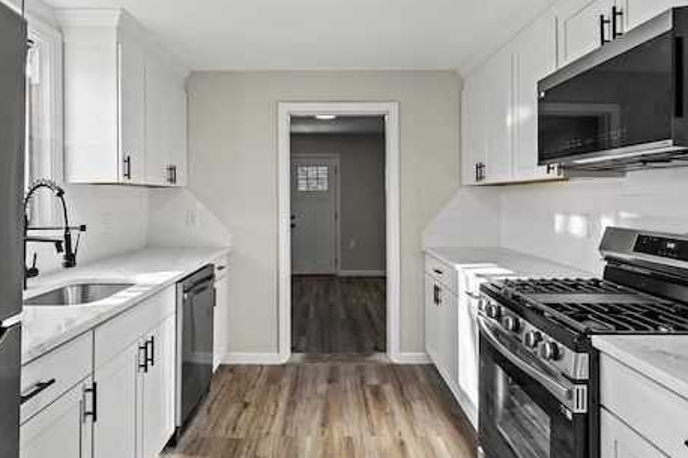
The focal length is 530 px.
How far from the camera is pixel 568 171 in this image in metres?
2.33

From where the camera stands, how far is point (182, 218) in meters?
4.15

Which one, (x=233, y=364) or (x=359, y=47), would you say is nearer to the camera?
(x=359, y=47)

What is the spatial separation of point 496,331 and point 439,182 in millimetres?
2176

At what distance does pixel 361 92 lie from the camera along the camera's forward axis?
4.14 meters

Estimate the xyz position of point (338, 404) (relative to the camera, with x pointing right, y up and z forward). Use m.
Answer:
(-0.03, -1.11, 3.36)

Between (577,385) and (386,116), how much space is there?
3.03 meters

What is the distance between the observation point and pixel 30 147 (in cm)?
265

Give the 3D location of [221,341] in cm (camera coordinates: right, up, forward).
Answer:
(-91, -83, 392)

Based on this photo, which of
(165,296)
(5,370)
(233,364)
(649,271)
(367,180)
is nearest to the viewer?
(5,370)

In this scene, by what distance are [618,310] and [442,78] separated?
278 centimetres

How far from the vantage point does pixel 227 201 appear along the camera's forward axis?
416 centimetres

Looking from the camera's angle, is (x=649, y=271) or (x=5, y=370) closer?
(x=5, y=370)

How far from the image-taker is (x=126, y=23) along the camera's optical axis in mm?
2885

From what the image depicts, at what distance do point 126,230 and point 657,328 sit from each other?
327 cm

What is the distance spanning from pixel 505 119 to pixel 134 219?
2660mm

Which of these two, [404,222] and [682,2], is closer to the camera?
[682,2]

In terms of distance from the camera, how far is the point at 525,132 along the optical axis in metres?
2.89

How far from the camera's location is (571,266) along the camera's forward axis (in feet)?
9.85

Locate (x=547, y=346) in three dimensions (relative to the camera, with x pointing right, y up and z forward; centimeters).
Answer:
(63, -36, 166)

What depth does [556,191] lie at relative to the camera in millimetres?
3222

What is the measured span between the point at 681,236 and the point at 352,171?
7.05 meters

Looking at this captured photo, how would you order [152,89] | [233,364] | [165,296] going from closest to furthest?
[165,296], [152,89], [233,364]
